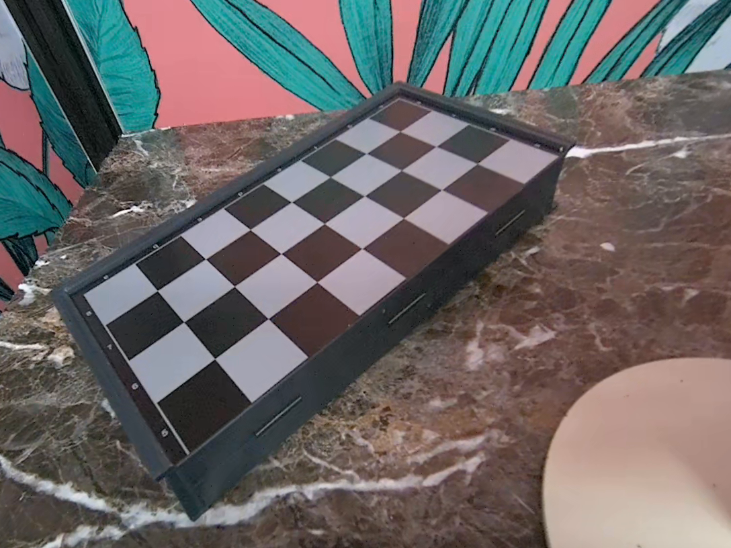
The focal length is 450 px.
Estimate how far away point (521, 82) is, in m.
0.377
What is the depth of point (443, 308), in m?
0.230
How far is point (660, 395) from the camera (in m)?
0.178
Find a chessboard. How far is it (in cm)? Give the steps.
Location: (209, 317)
Edges: (110, 393), (542, 134)
Size in the image = √((542 − 110)² + (393 − 134)²) = 504 px
True size ≈ 24.5 cm
Distance = focal length × true size ÷ size in the image = 450 × 24.5 ÷ 504 = 21.9 cm
